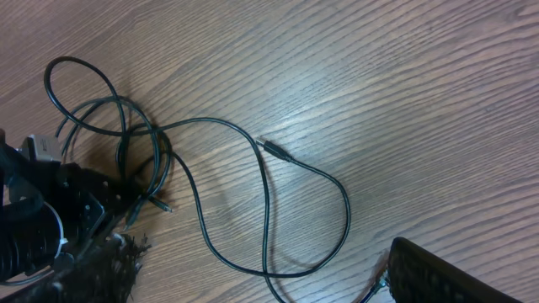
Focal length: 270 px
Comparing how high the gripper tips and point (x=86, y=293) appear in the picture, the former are higher.
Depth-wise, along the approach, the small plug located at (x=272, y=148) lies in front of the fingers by 9.0 inches.
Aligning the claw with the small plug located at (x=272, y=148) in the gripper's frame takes 0.2 inches right and 2.5 inches down.
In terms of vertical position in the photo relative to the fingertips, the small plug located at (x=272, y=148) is further up.
